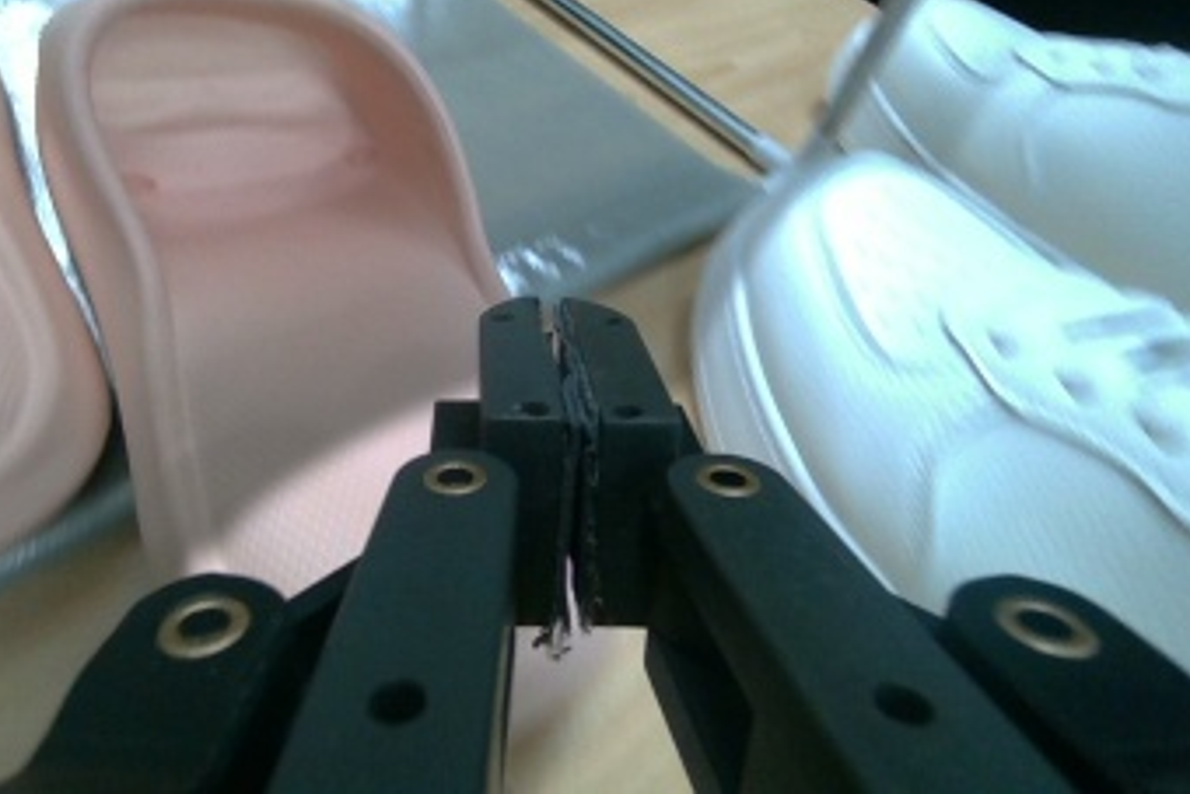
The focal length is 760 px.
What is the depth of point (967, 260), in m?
0.190
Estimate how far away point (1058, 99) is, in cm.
26.0
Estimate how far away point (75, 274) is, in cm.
18.6
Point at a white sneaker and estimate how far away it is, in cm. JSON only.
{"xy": [988, 403], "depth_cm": 15.6}
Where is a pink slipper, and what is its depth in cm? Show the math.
Location: (260, 180)
Endpoints: (99, 316), (478, 216)
Span in the image = sqrt((478 - 99)**2 + (316 - 216)**2) = 392 px
Physical span ~ 9.4 cm
Distance from the camera = focal length * physical span / span in the image = 760 * 9.4 / 392 = 18.2 cm
